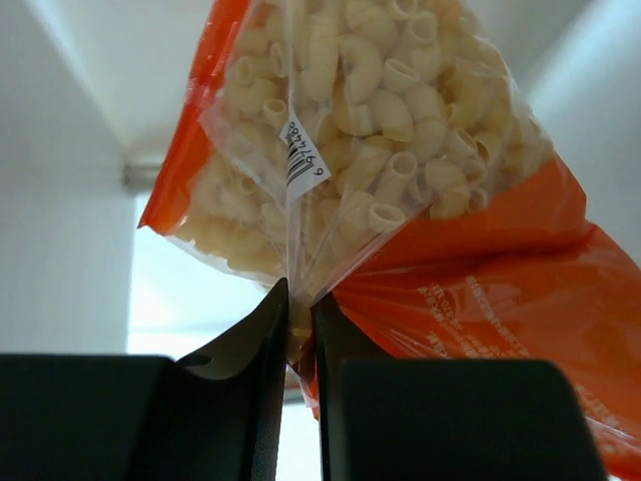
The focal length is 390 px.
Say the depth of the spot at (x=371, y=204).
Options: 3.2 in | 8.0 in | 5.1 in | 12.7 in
5.1 in
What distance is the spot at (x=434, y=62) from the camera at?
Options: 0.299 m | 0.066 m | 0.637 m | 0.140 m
0.140 m
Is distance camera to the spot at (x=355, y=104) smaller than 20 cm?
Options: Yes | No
Yes
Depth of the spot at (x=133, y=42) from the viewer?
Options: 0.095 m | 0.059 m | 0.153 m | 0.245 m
0.245 m
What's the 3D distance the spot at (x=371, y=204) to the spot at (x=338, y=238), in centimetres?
1.6 cm.
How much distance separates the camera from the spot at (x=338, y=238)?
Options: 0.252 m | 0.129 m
0.129 m
